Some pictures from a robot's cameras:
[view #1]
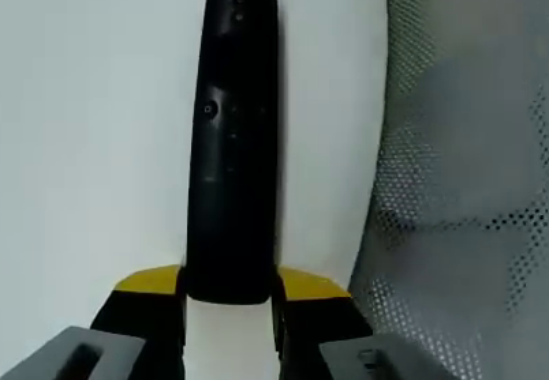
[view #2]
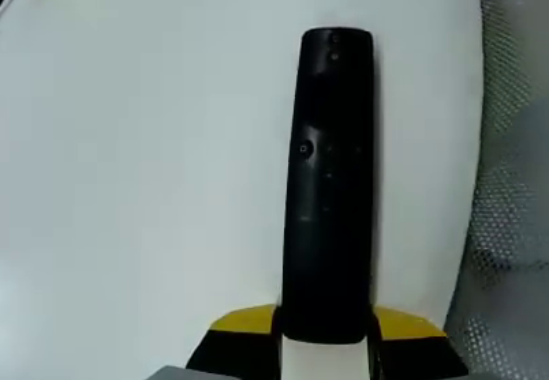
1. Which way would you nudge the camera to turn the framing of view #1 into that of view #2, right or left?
left
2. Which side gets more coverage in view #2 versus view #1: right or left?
left
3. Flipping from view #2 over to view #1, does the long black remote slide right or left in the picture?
left
